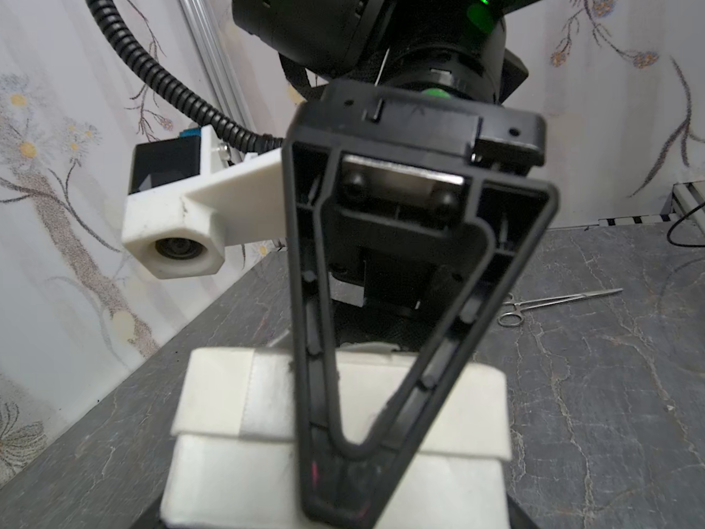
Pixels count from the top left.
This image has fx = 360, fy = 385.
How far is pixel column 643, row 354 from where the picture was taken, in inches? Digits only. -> 12.3
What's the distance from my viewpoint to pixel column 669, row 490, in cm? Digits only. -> 22.6
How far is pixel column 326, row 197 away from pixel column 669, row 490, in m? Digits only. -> 0.287
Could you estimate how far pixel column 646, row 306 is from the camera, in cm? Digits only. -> 35.7
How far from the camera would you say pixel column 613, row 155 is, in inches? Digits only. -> 22.2
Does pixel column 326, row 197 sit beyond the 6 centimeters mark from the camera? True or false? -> True.
